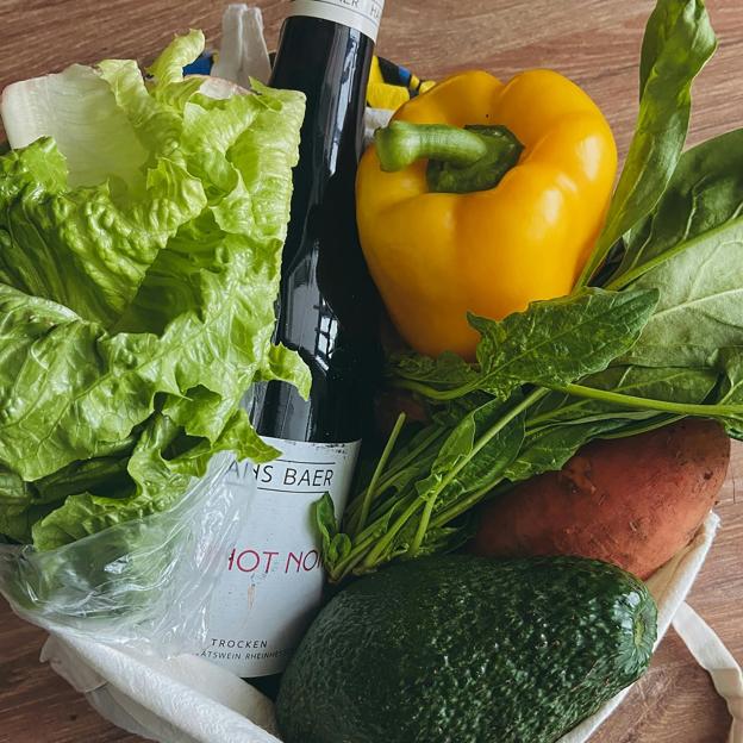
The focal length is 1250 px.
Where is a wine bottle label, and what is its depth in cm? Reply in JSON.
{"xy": [275, 556], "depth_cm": 44.6}
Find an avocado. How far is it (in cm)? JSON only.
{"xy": [469, 651], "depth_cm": 41.2}
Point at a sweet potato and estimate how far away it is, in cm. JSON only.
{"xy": [614, 500], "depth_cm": 44.2}
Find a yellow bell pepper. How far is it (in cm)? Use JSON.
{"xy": [480, 213], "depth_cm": 42.8}
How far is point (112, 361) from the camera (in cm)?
33.4
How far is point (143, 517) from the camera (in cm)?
36.9
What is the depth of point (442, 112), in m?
0.46
